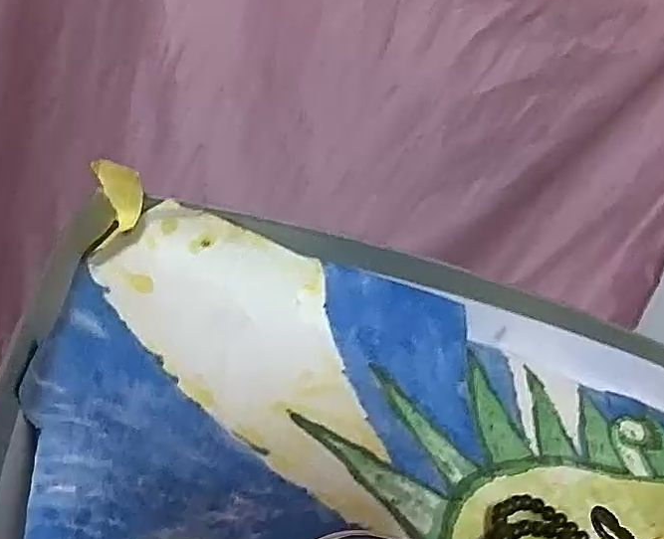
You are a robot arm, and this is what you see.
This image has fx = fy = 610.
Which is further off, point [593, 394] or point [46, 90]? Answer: Point [46, 90]
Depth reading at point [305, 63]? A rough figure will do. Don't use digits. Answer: Sixty-three centimetres
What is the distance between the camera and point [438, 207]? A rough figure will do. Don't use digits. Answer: Seventy-two centimetres
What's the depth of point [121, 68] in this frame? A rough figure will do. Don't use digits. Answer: Sixty-two centimetres
